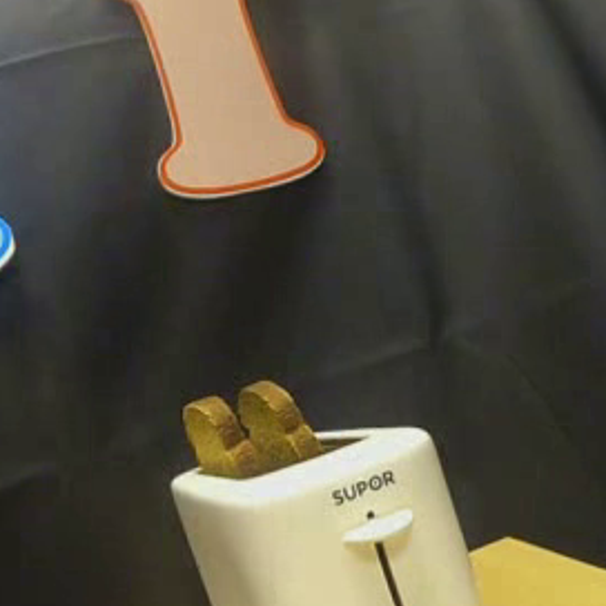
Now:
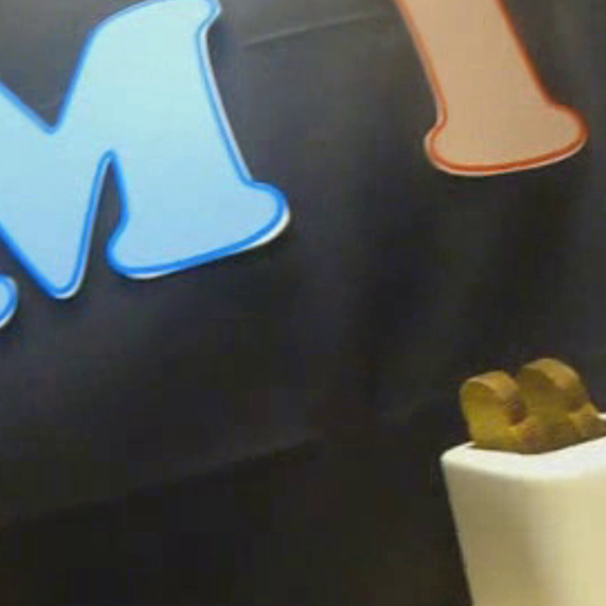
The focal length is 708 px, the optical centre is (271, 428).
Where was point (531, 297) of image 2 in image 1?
[266, 318]
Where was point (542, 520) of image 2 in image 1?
[256, 544]
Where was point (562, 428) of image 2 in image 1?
[279, 450]
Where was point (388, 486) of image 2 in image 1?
[125, 514]
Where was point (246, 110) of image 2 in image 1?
out of view
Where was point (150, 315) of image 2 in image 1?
out of view
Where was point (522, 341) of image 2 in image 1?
[259, 363]
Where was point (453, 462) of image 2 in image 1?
[181, 488]
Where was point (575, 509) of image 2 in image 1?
[286, 531]
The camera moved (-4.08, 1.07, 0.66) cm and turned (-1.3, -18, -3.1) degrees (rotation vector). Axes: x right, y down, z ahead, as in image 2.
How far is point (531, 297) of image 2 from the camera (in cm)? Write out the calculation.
In image 1: (266, 318)
Lens distortion: too large to triangulate
Depth by eye ≈ 58.7 cm
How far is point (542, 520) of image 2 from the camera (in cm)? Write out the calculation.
In image 1: (256, 544)
Lens distortion: too large to triangulate
Depth by eye ≈ 34.2 cm
